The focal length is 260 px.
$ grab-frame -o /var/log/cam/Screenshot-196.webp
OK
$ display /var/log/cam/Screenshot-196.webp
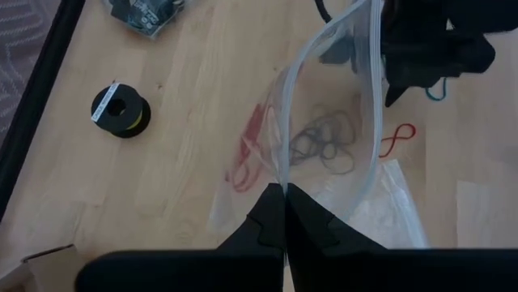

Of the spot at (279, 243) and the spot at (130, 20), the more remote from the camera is the spot at (130, 20).
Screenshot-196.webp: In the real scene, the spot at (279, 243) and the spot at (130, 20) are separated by 433mm, point to point.
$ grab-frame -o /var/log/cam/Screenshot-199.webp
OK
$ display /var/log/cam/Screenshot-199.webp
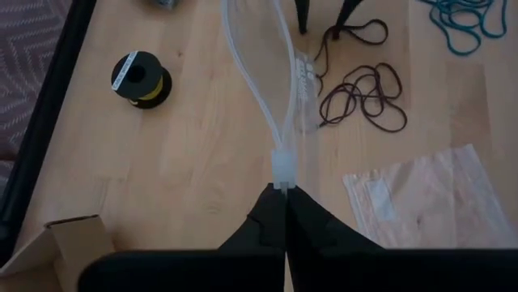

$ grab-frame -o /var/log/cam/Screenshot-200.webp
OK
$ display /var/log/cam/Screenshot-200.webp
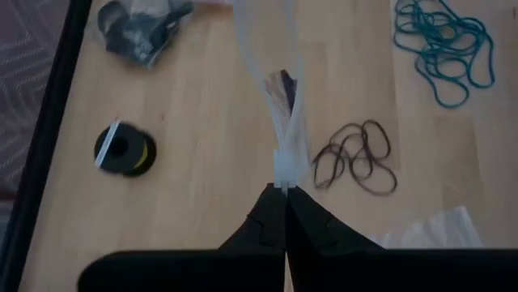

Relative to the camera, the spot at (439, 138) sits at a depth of 310mm.
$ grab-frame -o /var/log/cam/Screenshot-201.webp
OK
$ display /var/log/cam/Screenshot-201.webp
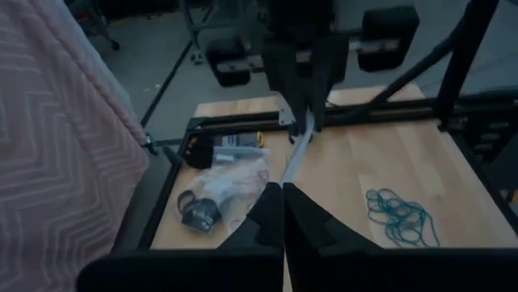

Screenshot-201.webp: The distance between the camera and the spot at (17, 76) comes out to 922mm.
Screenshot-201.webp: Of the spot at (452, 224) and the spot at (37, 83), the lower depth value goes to the spot at (452, 224).
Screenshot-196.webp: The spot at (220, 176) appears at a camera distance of 358mm.
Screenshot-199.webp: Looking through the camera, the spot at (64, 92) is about 373mm away.
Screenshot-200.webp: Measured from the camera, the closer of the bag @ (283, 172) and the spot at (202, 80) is the bag @ (283, 172).
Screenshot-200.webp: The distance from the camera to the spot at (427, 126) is 315mm.
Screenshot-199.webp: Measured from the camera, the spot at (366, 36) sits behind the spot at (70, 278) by 119mm.
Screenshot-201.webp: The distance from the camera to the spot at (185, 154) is 759mm.
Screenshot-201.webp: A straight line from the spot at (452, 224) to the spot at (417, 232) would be 69mm long.
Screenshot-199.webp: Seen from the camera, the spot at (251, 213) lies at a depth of 76mm.
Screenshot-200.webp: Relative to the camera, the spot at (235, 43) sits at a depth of 378mm.
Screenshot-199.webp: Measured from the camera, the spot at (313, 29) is 358mm away.
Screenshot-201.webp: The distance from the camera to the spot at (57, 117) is 1048mm.
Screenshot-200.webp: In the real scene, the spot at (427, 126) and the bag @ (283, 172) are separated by 291mm, point to point.
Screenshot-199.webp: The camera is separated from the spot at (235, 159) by 323mm.
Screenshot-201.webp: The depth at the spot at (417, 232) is 500mm.
